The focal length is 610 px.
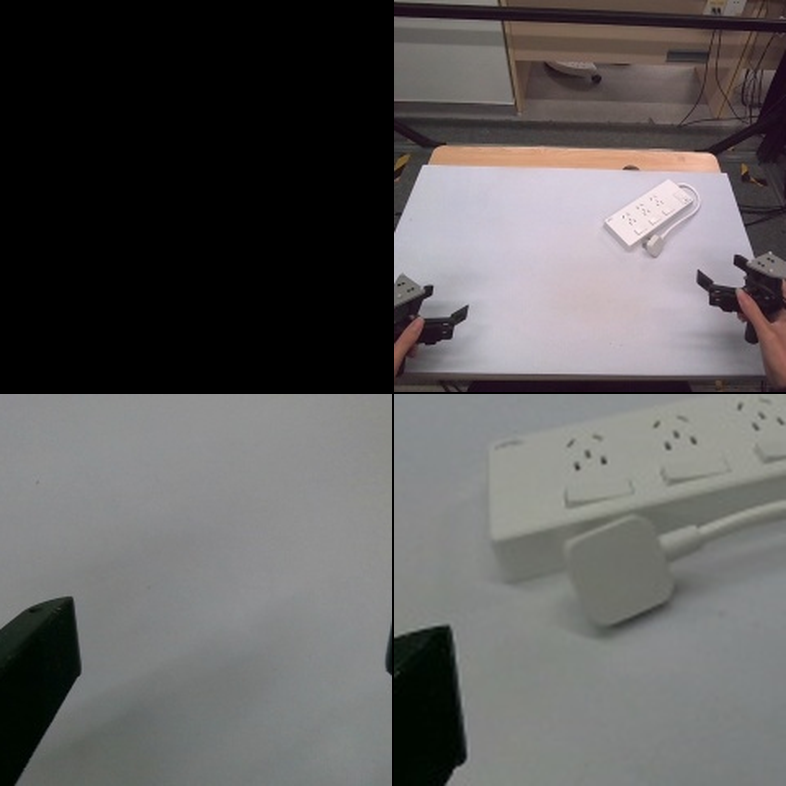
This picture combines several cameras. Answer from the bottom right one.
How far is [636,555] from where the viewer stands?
0.23 metres

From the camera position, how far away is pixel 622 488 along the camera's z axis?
0.27m

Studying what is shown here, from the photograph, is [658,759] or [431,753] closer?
[431,753]

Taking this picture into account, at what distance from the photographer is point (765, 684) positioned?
0.677 feet

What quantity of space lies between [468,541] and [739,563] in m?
0.13

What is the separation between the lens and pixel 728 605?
0.782 ft

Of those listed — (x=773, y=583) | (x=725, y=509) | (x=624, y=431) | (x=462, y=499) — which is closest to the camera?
(x=773, y=583)

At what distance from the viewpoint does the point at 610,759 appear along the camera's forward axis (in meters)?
0.20

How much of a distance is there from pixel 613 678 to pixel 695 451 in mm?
120

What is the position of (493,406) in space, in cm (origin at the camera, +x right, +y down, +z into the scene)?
(-6.1, -12.0, 41.5)

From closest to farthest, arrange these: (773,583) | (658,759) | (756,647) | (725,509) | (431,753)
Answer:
(431,753), (658,759), (756,647), (773,583), (725,509)

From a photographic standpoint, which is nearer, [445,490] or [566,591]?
[566,591]

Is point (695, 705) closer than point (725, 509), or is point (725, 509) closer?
point (695, 705)

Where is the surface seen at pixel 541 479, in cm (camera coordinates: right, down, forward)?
(-2.1, -5.1, 28.9)

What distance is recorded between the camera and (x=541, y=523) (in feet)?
0.86

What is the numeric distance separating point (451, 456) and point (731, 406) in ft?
0.55

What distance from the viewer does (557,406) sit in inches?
15.70

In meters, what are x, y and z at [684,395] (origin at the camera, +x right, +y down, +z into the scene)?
(0.060, -0.122, 0.380)

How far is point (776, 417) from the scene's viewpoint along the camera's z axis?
29.0 cm

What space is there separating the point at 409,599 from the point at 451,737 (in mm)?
199

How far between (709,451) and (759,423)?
0.109 ft

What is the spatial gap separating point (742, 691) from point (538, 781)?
7.4 centimetres

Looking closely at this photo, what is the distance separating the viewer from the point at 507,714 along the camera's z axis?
0.22 m
